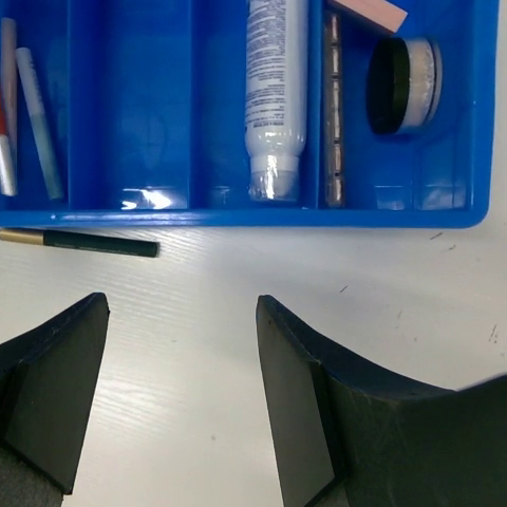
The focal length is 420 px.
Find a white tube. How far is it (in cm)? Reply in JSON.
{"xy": [277, 21], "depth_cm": 27.1}
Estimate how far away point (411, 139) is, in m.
0.307
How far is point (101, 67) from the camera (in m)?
0.325
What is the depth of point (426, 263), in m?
0.314
